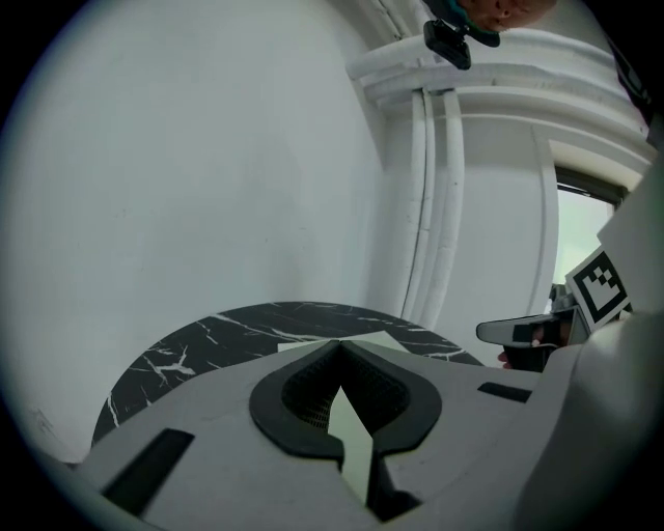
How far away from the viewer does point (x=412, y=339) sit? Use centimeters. 40.9 cm
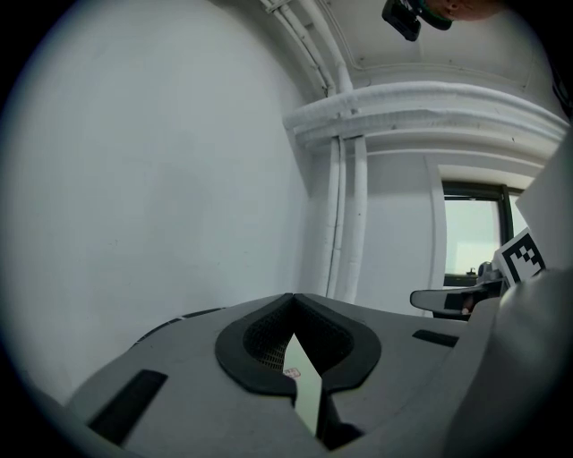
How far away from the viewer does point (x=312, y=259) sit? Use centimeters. 114.1 cm
